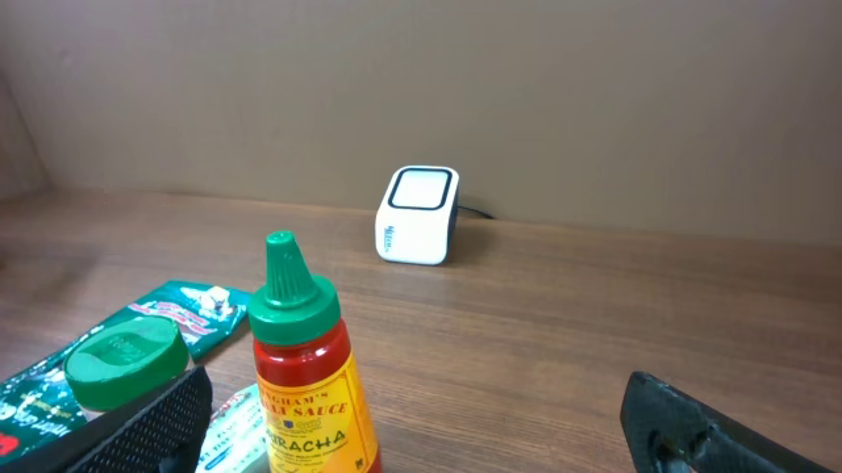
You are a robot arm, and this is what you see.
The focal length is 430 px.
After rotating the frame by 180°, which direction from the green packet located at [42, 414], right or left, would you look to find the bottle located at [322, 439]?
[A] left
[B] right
[A] left
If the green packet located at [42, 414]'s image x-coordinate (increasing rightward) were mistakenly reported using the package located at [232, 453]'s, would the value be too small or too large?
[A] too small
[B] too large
[B] too large
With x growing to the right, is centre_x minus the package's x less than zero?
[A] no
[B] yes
[A] no
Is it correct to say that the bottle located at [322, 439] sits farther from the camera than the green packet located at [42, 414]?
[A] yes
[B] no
[B] no
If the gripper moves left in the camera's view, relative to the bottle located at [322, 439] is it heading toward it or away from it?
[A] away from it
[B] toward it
[B] toward it
